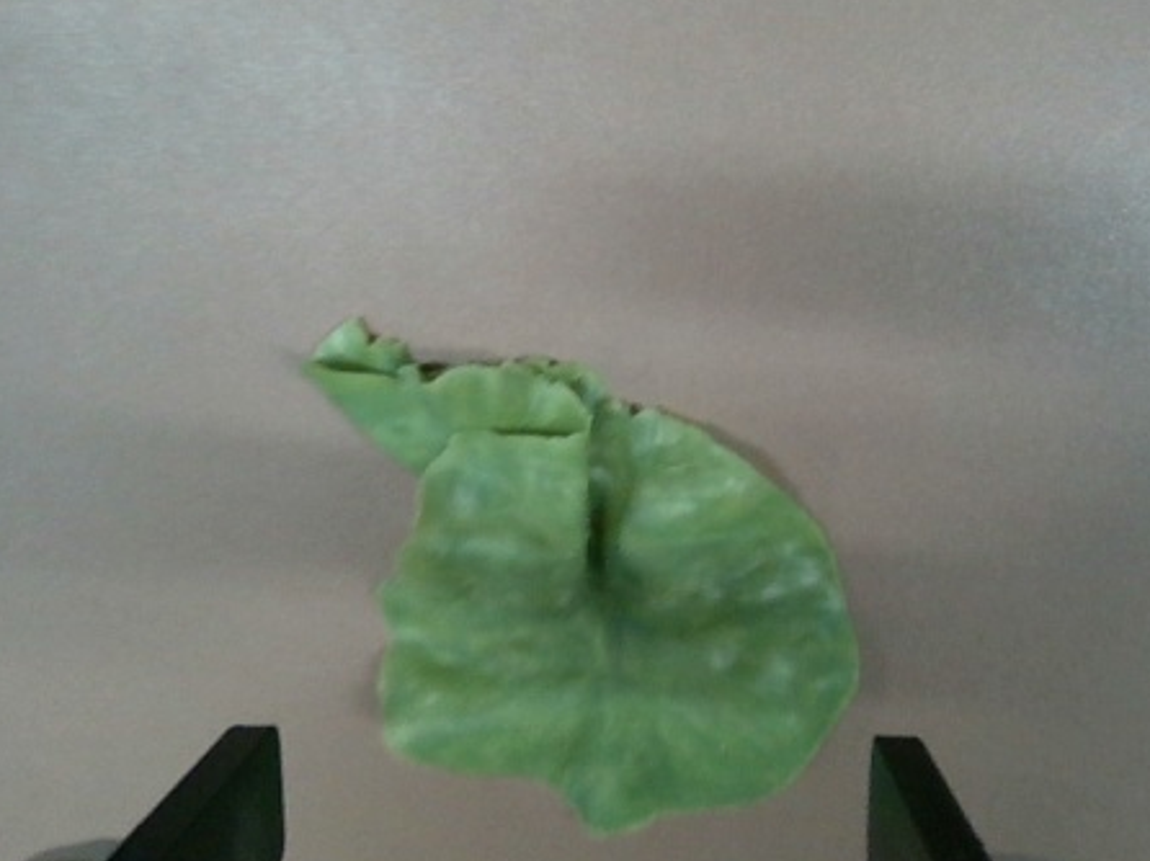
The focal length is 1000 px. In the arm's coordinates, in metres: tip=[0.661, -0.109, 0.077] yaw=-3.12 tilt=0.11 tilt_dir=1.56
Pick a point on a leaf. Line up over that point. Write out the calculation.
Leaf: pixel (604, 601)
Where the gripper would land: (596, 617)
Error right in the image ≈ 0.002 m
Error up in the image ≈ 0.003 m
Image right, in the arm's axes = (cos(yaw), sin(yaw)) = (cos(-3.12), sin(-3.12)) = (-1.000, -0.022)
Image up, in the arm's axes = (-sin(yaw), cos(yaw)) = (0.022, -1.000)
Move = error right * image right + error up * image up = 0.002 * (-1.000, -0.022) + 0.003 * (0.022, -1.000) = (-0.002, -0.003) m
Goal = tip + move = (0.661, -0.109) + (-0.002, -0.003) = (0.659, -0.112) m
Distance to move = sqrt((-0.002)^2 + (-0.003)^2) = 0.004 m
Lined up already (within 0.02 m)? 0.004 < 0.02, so yes
